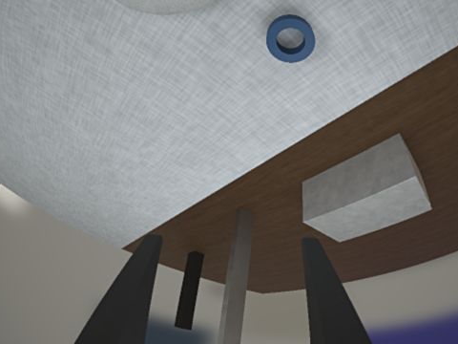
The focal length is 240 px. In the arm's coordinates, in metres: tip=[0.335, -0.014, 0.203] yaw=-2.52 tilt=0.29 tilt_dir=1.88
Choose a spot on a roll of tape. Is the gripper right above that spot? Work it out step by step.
Roll of tape: pixel (290, 52)
Going straight down, the gripper lands at: (262, 38)
Gap right in the image: about 0.033 m
Gap up in the image: about -0.011 m
Image right, in the arm's axes = (cos(yaw), sin(yaw)) = (cos(-2.52), sin(-2.52)) = (-0.813, -0.582)
Image up, in the arm's axes = (-sin(yaw), cos(yaw)) = (0.582, -0.813)
Move = gap right * image right + gap up * image up = 0.033 * (-0.813, -0.582) + (-0.011) * (0.582, -0.813) = (-0.033, -0.010) m
Goal = tip + move = (0.335, -0.014) + (-0.033, -0.010) = (0.302, -0.024) m
Distance to move = sqrt((-0.033)^2 + (-0.010)^2) = 0.034 m
Lined up (within 0.02 m)? 0.034 >= 0.02, so no
